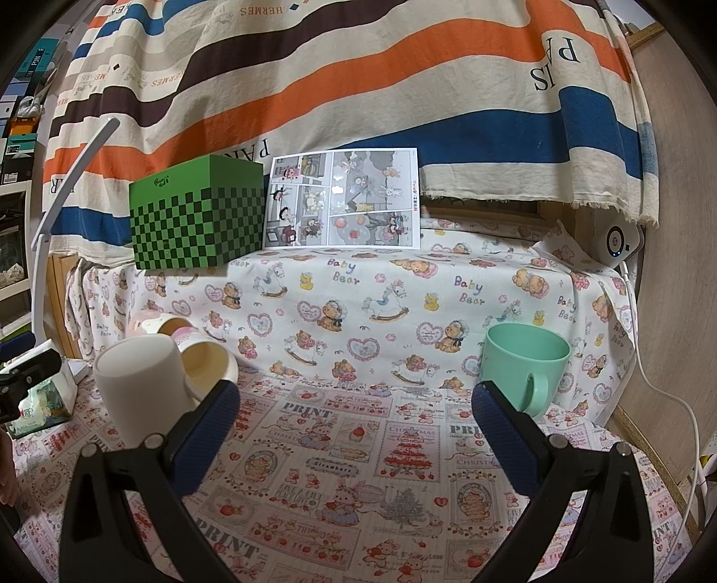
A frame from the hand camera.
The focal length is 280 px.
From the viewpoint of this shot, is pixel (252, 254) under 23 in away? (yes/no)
Yes
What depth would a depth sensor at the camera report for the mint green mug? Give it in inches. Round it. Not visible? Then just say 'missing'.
Approx. 8 in
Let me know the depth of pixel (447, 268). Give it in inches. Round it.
Approx. 10 in
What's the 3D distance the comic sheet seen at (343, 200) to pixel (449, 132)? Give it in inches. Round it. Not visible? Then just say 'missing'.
Approx. 7 in
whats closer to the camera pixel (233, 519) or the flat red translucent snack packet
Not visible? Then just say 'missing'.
missing
